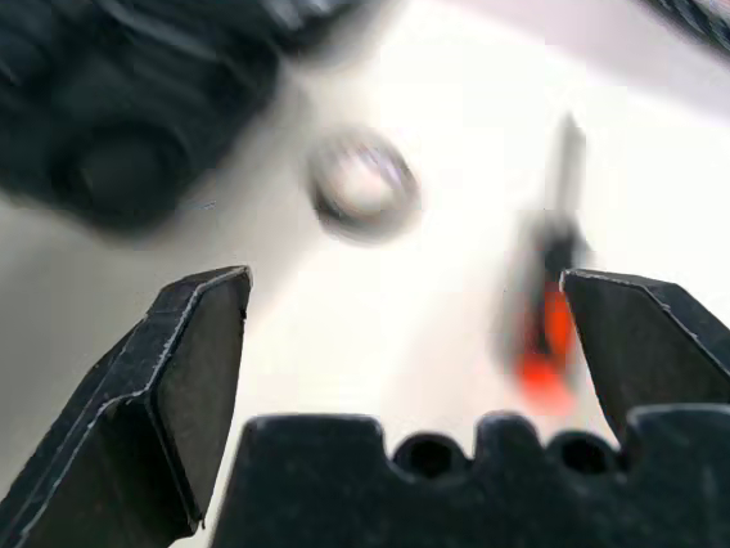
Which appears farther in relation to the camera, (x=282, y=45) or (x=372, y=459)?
(x=282, y=45)

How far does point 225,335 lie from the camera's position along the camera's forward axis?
8.9cm

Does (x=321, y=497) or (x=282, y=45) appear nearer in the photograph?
(x=321, y=497)

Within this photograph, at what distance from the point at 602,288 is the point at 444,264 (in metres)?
0.14

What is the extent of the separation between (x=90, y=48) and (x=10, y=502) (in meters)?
0.25

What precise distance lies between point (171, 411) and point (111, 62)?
0.787 feet

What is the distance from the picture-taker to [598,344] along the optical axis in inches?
3.64

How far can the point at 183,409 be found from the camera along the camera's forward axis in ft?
0.22

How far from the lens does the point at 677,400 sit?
0.07 m

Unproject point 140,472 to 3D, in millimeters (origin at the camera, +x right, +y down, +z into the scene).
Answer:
(-27, 24, 63)

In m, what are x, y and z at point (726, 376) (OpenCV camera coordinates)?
(0.044, 0.012, 0.061)

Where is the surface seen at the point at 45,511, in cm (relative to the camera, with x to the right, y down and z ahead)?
(-3.2, 2.4, 5.1)

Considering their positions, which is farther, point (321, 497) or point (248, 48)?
point (248, 48)

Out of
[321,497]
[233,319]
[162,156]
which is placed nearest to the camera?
[321,497]

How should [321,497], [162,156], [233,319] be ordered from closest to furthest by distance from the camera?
1. [321,497]
2. [233,319]
3. [162,156]

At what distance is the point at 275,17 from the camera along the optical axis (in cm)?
26.3

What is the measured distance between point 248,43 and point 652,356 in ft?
0.82

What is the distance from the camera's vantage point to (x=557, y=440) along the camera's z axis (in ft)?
0.19

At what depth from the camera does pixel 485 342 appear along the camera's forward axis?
220 mm

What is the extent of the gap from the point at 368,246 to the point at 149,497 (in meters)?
0.18

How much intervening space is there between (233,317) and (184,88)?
0.631 ft

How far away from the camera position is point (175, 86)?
247 mm

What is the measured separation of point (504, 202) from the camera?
0.815 ft
